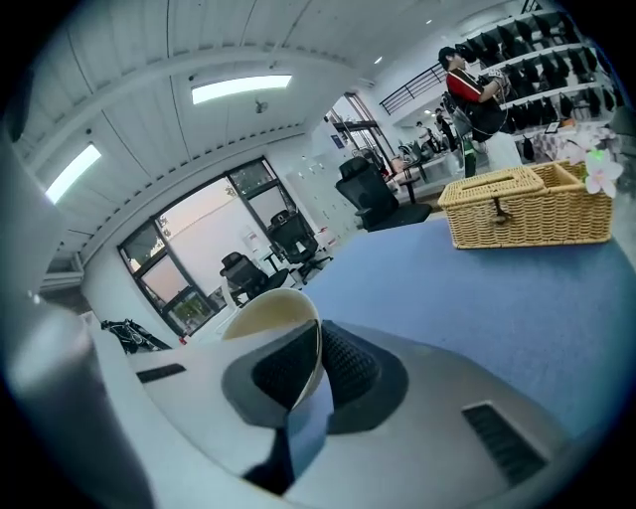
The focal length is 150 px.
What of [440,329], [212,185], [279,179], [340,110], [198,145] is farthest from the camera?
[340,110]

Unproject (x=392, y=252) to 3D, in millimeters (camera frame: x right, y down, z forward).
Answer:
(190, 5, 379)

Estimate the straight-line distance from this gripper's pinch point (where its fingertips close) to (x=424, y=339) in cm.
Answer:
16.4

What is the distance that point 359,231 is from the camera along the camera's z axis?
332.1 cm

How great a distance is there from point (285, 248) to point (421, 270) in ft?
6.956

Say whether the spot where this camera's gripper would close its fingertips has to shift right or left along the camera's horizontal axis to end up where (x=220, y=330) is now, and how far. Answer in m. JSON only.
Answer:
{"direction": "left", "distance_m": 0.945}

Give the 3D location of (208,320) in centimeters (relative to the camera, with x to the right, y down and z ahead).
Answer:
(-221.8, 139.2, 239.1)

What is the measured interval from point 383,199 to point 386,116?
216.65 inches

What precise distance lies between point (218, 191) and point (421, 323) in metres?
3.562

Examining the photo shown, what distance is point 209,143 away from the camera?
1934 millimetres

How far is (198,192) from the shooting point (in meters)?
2.408

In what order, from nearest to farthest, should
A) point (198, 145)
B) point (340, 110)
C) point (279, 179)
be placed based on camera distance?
point (198, 145), point (279, 179), point (340, 110)

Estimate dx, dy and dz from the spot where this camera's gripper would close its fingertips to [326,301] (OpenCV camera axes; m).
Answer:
(0.021, 0.074, 0.252)

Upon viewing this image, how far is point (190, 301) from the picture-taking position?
2.255 metres

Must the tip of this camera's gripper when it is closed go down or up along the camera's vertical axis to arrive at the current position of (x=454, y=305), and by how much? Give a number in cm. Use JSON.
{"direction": "down", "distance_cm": 2.6}

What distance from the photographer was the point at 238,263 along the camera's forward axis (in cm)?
210.3

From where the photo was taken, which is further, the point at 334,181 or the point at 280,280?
the point at 334,181

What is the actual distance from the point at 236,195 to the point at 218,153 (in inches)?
35.79

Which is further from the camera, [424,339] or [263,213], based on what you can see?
[263,213]

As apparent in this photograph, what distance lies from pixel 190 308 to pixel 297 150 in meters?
4.168

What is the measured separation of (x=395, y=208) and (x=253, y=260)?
2.214 metres

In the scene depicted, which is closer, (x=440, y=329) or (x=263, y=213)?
(x=440, y=329)

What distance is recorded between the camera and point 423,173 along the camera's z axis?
2.617 metres

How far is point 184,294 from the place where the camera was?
220.7 cm

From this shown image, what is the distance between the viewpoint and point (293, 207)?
3.399 meters

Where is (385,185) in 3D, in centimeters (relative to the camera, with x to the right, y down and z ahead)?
(68.0, -68.5, 145.1)

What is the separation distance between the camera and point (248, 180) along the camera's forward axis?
9.656 feet
